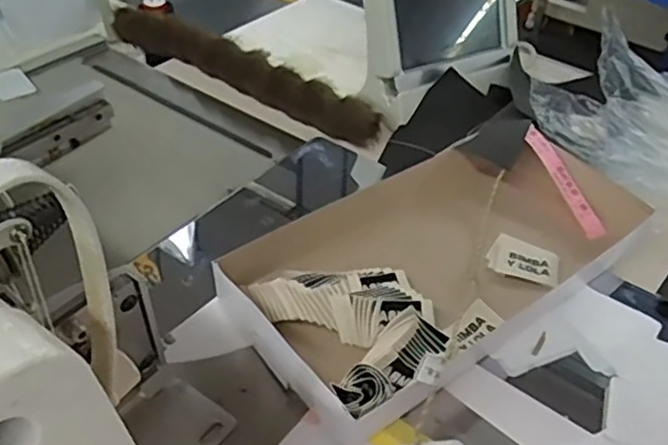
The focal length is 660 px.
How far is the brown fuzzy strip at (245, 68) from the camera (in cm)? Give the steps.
Edge pixels: (115, 12), (379, 132)
Real size ≈ 32.1 cm
Size in pixels = √((379 - 115)² + (132 - 12)²) = 290 px
Depth = focal length × real size / size in pixels = 660 × 32.1 / 290 = 73.1 cm
